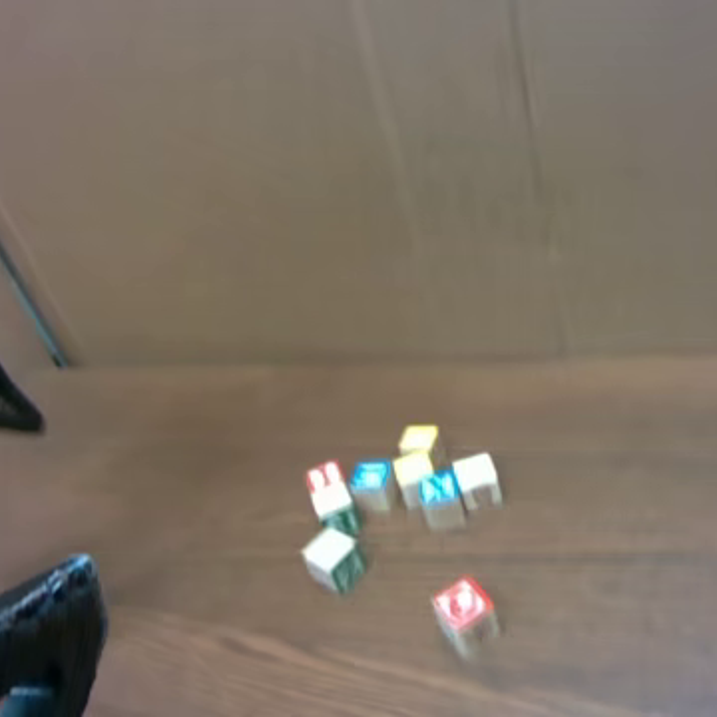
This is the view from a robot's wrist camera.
Which way and how far, horizontally and vertically, to line the fingers up with the red-lettered block at (461, 604)? (in centimetres) Answer: Just 3.0 cm to the right and 24.7 cm down.
Would the gripper still be short of the red-lettered block at (461, 604) after advancing 10 cm in the direction it points? Answer: yes
